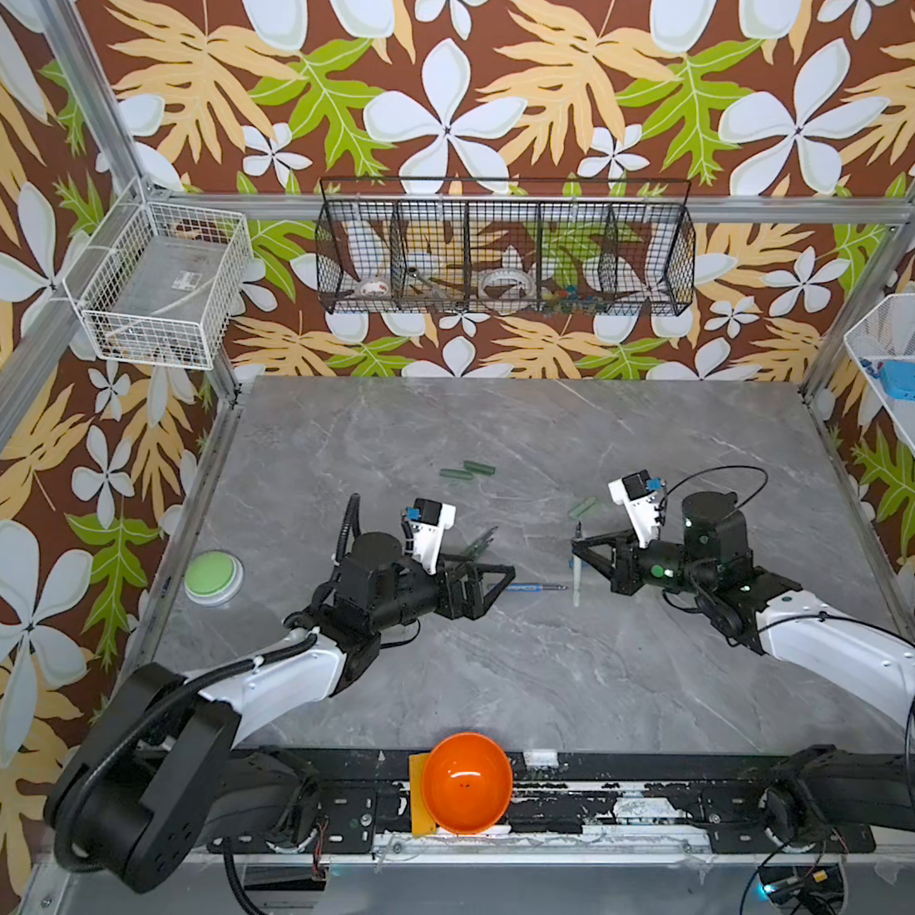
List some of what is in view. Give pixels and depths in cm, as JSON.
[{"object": "orange bowl", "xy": [468, 783], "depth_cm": 77.8}, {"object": "green push button", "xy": [212, 577], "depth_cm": 95.7}, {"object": "white wire basket", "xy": [160, 284], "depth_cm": 87.1}, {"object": "black base rail", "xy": [700, 800], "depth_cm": 76.7}, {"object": "black wire basket", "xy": [400, 249], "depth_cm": 98.5}]
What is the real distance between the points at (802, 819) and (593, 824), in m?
0.244
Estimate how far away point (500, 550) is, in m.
1.001
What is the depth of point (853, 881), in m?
0.717
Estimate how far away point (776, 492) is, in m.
1.076
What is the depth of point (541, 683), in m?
0.868
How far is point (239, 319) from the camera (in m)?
1.141
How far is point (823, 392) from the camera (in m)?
1.237
